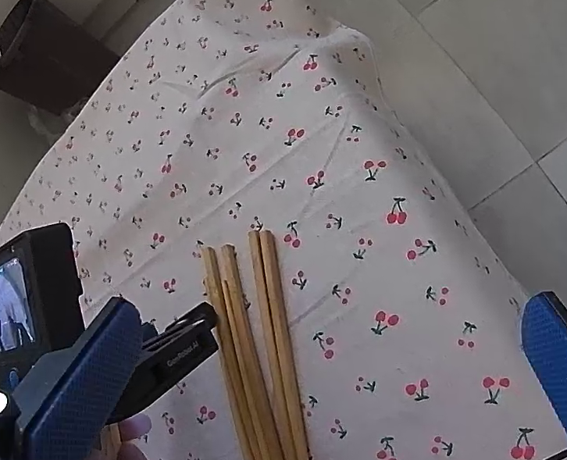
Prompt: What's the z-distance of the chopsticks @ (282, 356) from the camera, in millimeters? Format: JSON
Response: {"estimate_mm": 298}

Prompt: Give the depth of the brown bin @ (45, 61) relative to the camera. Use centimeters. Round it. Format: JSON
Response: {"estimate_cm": 91}

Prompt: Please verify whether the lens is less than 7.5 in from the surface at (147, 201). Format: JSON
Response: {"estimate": false}

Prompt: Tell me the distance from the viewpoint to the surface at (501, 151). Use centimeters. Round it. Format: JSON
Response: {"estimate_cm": 51}

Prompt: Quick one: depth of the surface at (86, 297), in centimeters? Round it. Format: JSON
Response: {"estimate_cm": 45}

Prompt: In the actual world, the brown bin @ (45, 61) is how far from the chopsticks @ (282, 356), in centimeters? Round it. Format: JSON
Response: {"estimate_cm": 91}

